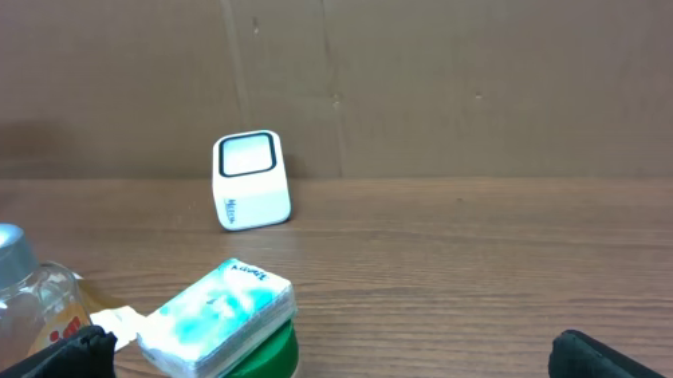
What are the camera-frame x, y, z coordinates of the white scanner, in cm? The axes are x right, y down, z forward. -> (-11.2, -1.3, 52.5)
